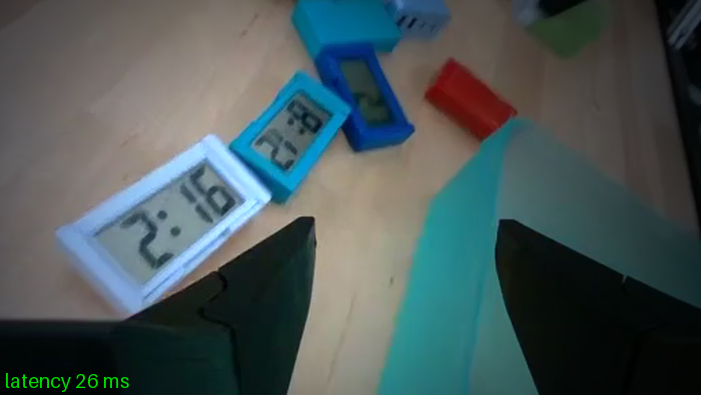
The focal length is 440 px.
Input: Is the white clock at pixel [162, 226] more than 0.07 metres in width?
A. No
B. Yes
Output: A.
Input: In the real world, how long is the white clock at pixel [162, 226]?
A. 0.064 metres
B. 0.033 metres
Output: A.
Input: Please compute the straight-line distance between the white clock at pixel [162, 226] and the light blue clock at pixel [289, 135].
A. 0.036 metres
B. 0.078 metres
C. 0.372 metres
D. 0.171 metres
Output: B.
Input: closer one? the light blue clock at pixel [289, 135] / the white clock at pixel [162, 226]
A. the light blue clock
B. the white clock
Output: B.
